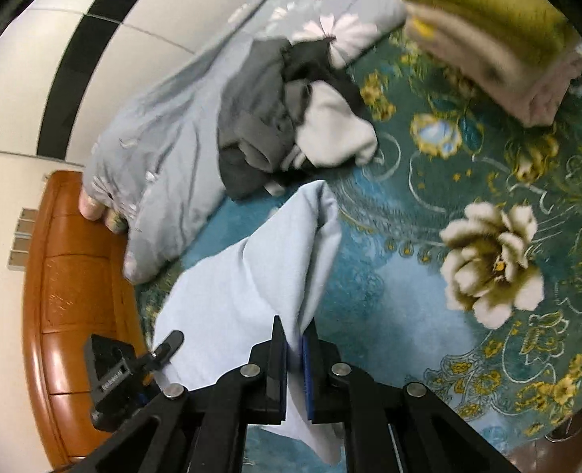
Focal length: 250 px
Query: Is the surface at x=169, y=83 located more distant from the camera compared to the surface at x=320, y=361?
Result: yep
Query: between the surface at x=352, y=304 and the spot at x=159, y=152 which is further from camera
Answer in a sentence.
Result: It's the spot at x=159, y=152.
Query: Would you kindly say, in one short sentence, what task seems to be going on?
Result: Laundry or fabric items seem to be being sorted or folded on a bed.
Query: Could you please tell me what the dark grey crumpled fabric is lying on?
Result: The floral bedding
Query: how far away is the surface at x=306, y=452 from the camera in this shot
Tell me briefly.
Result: 341 mm, roughly.
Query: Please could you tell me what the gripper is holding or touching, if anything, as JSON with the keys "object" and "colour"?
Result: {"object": "piece of cloth", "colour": "white or light grey"}
